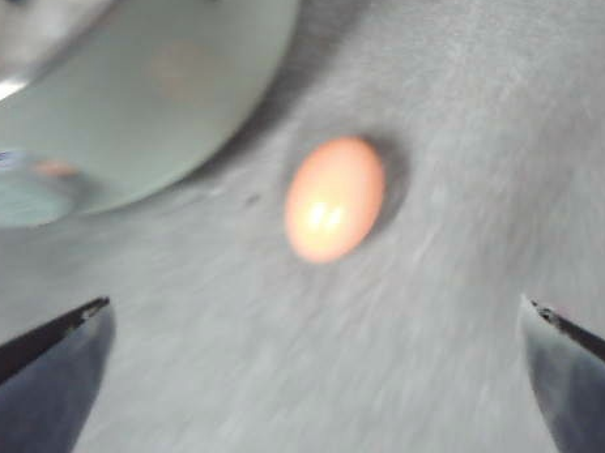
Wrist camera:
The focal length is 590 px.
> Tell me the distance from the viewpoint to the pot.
230 mm
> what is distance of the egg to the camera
263 mm
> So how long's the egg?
62 mm
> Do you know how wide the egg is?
43 mm
